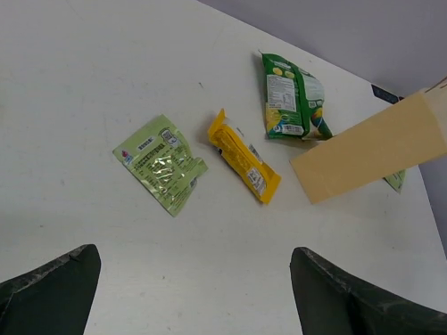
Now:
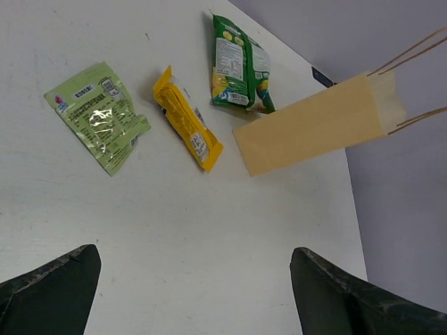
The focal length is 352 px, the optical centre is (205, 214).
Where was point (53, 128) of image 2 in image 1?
[121, 179]
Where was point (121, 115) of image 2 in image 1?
[180, 160]
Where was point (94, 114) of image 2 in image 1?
[155, 162]
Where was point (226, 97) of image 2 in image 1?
[280, 130]
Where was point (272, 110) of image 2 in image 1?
[330, 135]
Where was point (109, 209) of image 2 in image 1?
[173, 248]
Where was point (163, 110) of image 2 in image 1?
[219, 151]
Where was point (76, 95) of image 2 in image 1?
[139, 148]
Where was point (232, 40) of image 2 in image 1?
[282, 75]
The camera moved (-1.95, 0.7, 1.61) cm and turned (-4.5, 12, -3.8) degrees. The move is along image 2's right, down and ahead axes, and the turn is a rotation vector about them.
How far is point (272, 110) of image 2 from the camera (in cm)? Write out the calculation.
Match in image 1: (330, 135)
Lens distortion: small
Corrected for the turn = (330, 135) rotated by (4.5, -12, 3.8) degrees = (259, 116)
Disparity in x = 259 - 272 = -13 px
Pixels from centre = 259 - 205 = 54 px
Depth = (focal length × move right - pixels from centre × move ahead) / disparity = (352 × (-1.95) - 54 × 1.61) / (-13) = (-686.4 - 86.94) / (-13) = -773.34 / (-13) = 59.5 cm
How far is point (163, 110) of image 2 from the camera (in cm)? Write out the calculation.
Match in image 1: (219, 151)
Lens distortion: small
Corrected for the turn = (219, 151) rotated by (4.5, -12, 3.8) degrees = (150, 120)
Disparity in x = 150 - 163 = -13 px
Pixels from centre = 150 - 205 = -55 px
Depth = (focal length × move right - pixels from centre × move ahead) / disparity = (352 × (-1.95) - (-55) × 1.61) / (-13) = (-686.4 - (-88.55)) / (-13) = -597.85 / (-13) = 46.0 cm
